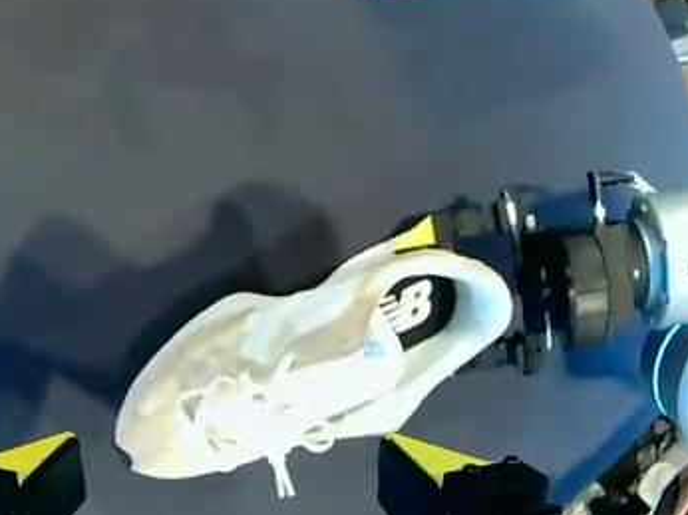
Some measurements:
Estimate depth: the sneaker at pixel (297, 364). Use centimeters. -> 23.3cm.
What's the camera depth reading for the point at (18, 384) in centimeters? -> 25.7cm.
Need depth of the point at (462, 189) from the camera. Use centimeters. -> 37.2cm.
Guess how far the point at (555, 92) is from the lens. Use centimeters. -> 41.4cm.
